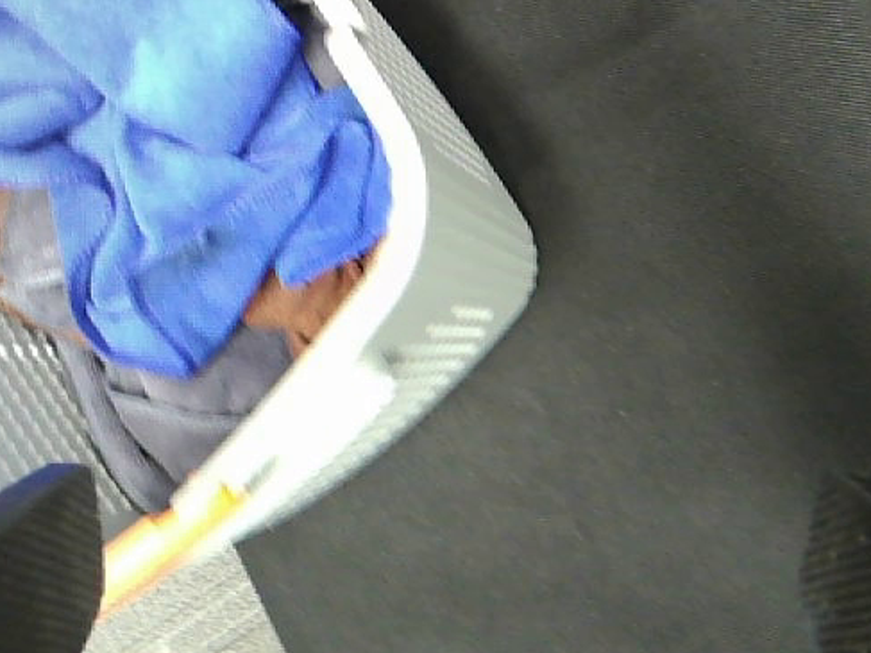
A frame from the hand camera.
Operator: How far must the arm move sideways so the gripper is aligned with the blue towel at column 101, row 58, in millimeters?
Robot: I'd say 171 mm to the left.
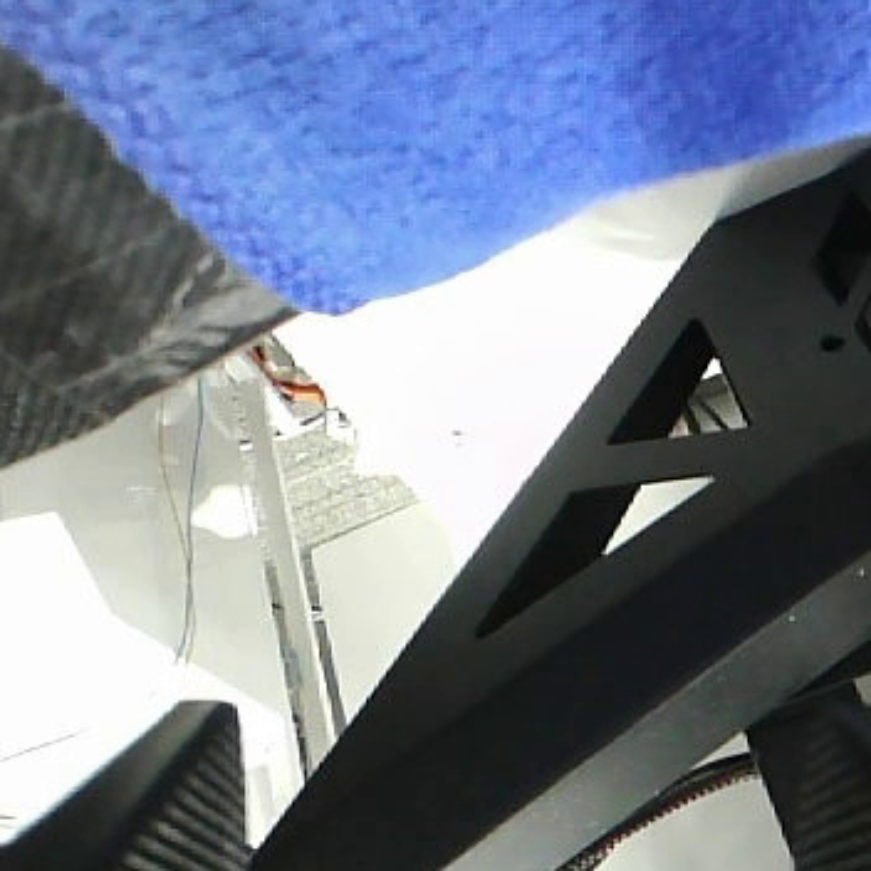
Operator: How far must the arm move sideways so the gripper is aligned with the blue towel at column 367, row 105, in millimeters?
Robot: I'd say 12 mm to the left.
